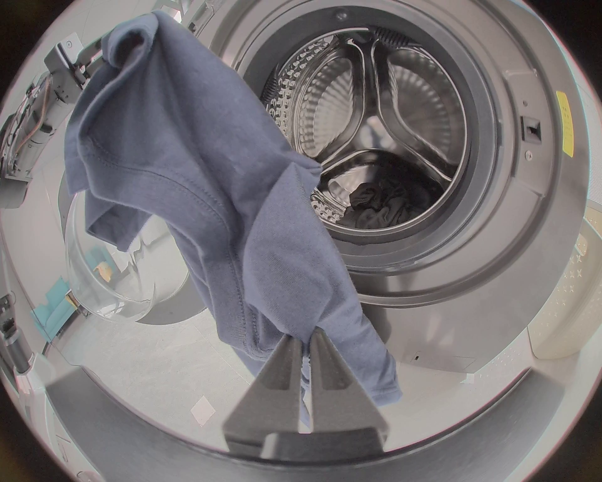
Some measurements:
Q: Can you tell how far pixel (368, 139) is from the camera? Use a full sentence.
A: Relative to the camera, pixel (368, 139) sits at a depth of 34.0 centimeters.
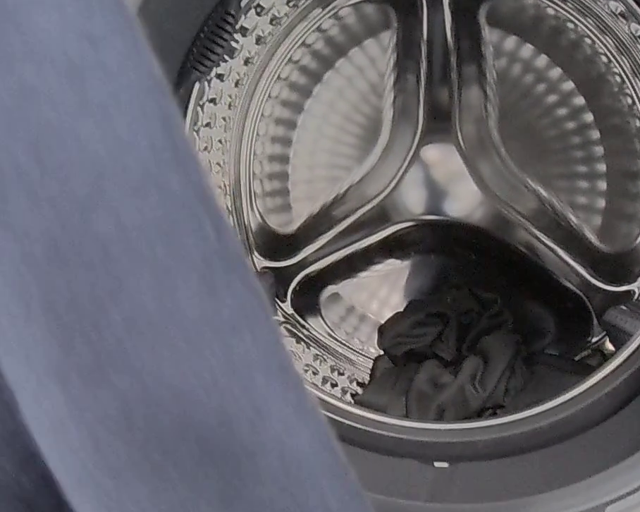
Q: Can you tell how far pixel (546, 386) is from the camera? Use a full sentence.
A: Relative to the camera, pixel (546, 386) sits at a depth of 24.4 centimeters.
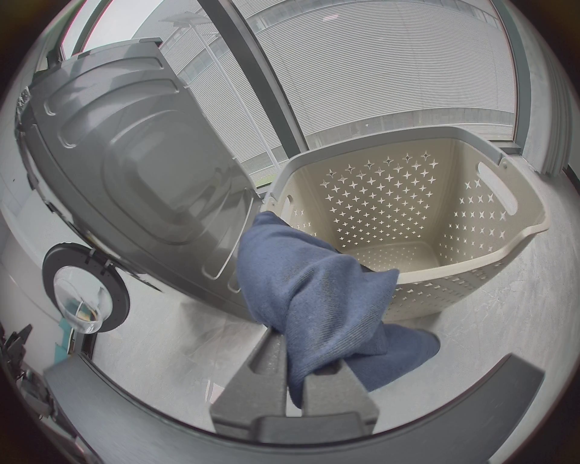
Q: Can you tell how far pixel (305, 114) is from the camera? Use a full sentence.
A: Relative to the camera, pixel (305, 114) sits at a depth of 59.6 centimeters.
